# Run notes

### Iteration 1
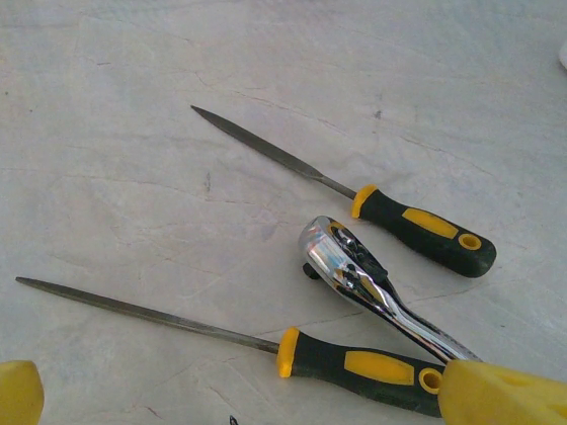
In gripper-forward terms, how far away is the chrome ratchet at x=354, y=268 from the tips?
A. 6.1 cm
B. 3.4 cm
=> A.

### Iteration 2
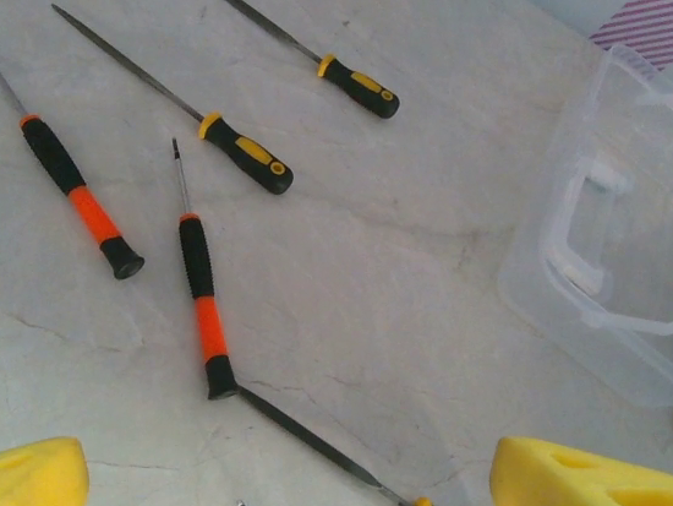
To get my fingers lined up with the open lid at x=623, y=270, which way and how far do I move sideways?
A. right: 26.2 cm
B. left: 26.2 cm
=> A.

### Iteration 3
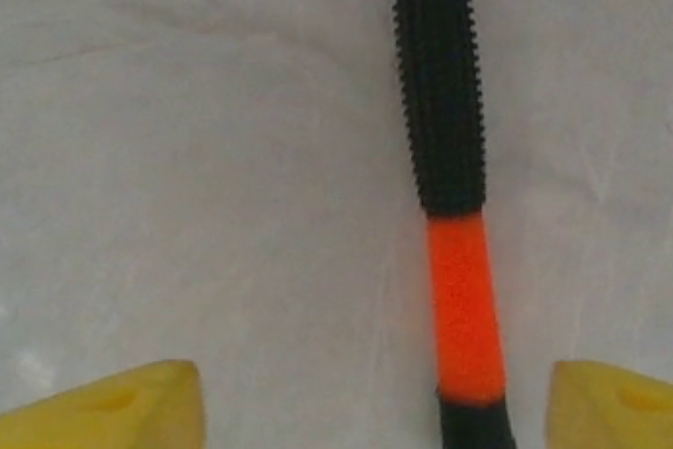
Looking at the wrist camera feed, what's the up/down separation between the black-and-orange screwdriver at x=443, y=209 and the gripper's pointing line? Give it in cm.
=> Up: 0.2 cm
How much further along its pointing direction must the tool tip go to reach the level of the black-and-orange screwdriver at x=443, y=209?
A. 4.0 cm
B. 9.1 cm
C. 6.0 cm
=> A.

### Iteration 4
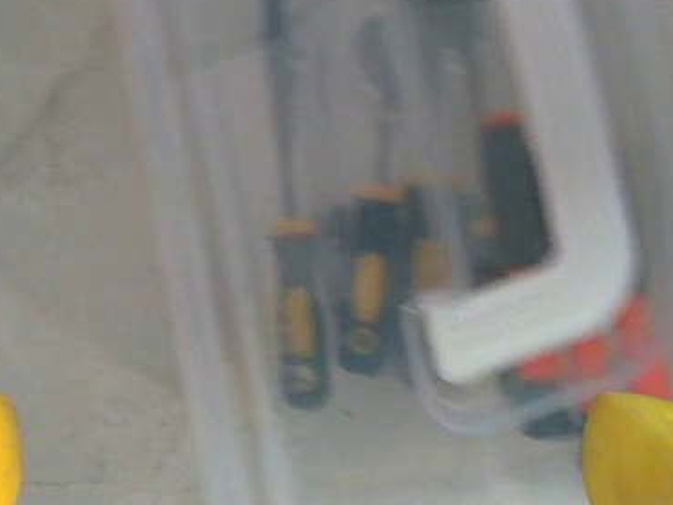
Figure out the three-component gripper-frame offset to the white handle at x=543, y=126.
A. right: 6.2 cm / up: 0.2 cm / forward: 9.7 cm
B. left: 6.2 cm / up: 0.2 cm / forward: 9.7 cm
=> A.
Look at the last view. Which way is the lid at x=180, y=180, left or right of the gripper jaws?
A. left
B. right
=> A.
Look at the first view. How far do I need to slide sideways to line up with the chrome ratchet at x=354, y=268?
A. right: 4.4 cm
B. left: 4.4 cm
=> A.
